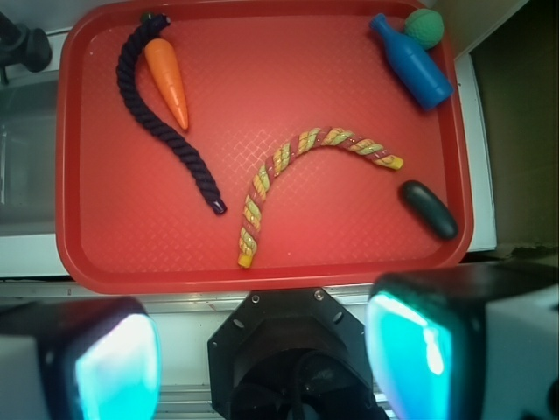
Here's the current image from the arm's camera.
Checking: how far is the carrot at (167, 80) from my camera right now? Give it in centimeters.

Roughly 27.4 centimeters.

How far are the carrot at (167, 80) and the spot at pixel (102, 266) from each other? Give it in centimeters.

Roughly 19.1 centimeters.

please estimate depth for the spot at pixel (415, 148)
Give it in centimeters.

Roughly 28.7 centimeters.

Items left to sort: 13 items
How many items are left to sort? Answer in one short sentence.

There are 13 items left to sort.

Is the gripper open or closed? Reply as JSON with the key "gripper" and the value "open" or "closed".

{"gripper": "open"}

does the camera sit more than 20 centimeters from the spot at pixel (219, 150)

Yes.

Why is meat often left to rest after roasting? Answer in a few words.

So it keeps its juices

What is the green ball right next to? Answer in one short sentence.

The green ball is next to the blue bottle.

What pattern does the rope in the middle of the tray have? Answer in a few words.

Twisted red and yellow stripes

